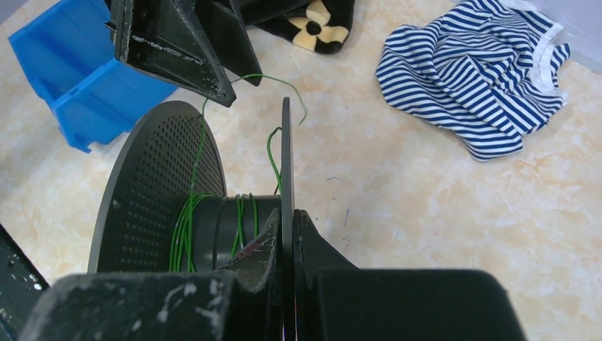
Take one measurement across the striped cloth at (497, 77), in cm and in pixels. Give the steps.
Actual size ≈ 20.5 cm
Edge pixels: (415, 26), (553, 113)
Apparent size = √((553 − 415)² + (113 − 26)²) = 163 px
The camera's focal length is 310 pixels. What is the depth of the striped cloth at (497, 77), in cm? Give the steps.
Distance = focal length × actual size ÷ apparent size = 310 × 20.5 ÷ 163 = 39.0 cm
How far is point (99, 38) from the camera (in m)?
0.48
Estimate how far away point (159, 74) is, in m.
0.23
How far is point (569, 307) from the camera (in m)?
0.34
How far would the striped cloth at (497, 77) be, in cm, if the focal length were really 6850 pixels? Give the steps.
Distance = focal length × actual size ÷ apparent size = 6850 × 20.5 ÷ 163 = 861.5 cm
